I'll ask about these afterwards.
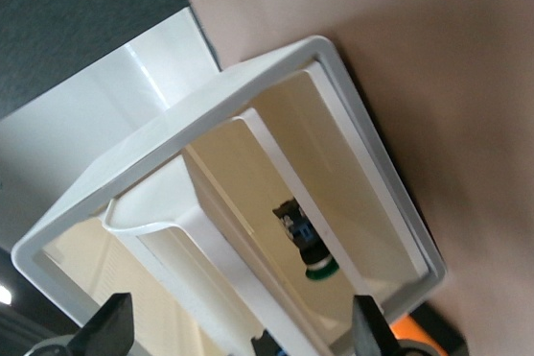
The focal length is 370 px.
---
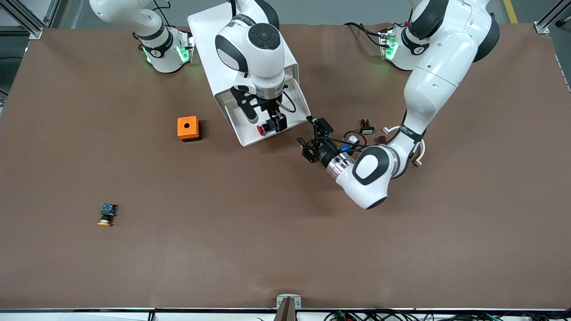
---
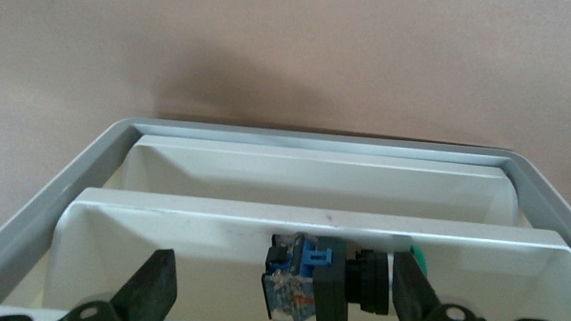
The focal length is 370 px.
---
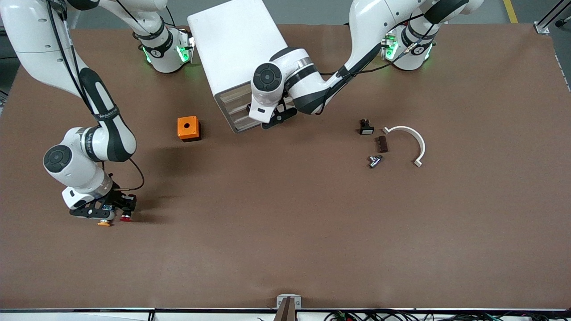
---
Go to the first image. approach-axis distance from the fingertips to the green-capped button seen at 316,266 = 0.185 m.
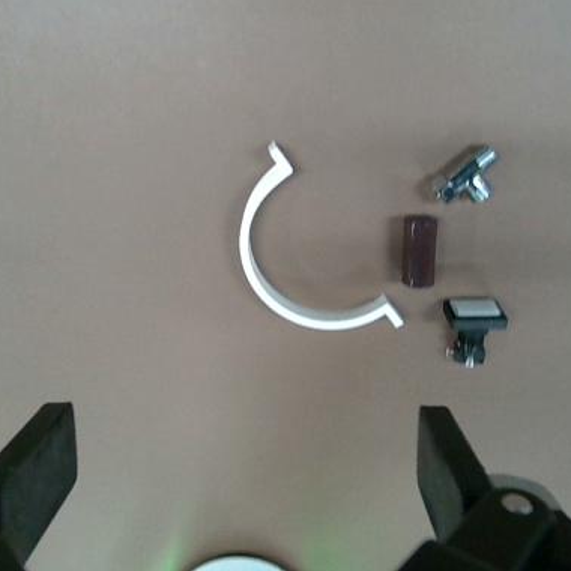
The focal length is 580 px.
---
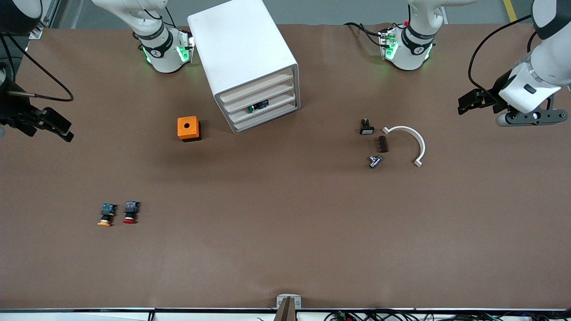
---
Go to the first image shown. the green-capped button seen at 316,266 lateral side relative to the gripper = Right.
